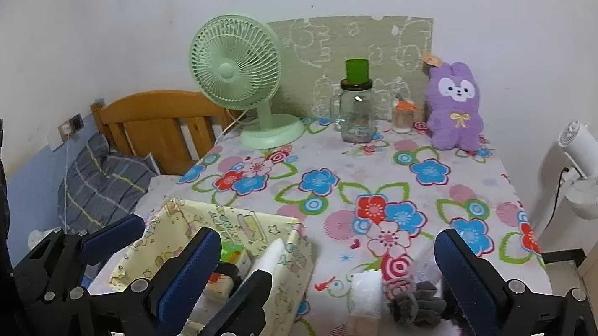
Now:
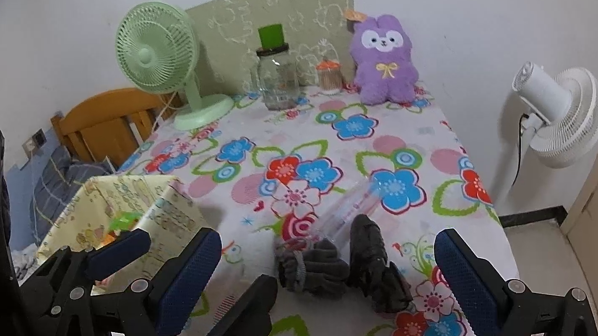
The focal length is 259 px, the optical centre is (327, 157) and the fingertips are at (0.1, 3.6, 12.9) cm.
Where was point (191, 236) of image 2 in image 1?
[304, 274]
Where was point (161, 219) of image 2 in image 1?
[290, 263]
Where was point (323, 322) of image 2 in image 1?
out of view
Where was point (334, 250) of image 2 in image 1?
[436, 290]
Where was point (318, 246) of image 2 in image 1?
[423, 287]
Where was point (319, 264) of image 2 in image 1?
[424, 301]
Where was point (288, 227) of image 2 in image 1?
[386, 266]
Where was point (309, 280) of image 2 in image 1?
[418, 316]
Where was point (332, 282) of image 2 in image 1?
[436, 316]
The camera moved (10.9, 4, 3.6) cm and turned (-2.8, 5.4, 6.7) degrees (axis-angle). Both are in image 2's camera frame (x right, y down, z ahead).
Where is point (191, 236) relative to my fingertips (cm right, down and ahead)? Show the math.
Match in image 1: (304, 274)
Lens distortion: too large to triangulate
Estimated depth: about 24.3 cm
Right of the camera: about -14.7 cm
Down from the camera: about 8.5 cm
Offset = (right, down, depth) - fingertips = (-14.7, 8.5, 24.3) - (0.1, 3.6, 12.9) = (-14.8, 4.9, 11.4) cm
Would closing now pinch that exact spot? no
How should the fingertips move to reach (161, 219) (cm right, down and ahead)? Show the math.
Match in image 1: (290, 263)
Lens distortion: too large to triangulate
Estimated depth: about 20.3 cm
Right of the camera: about -15.6 cm
Down from the camera: about 5.8 cm
Offset = (right, down, depth) - fingertips = (-15.6, 5.8, 20.3) - (0.1, 3.6, 12.9) = (-15.7, 2.2, 7.4) cm
Would closing now pinch that exact spot? no
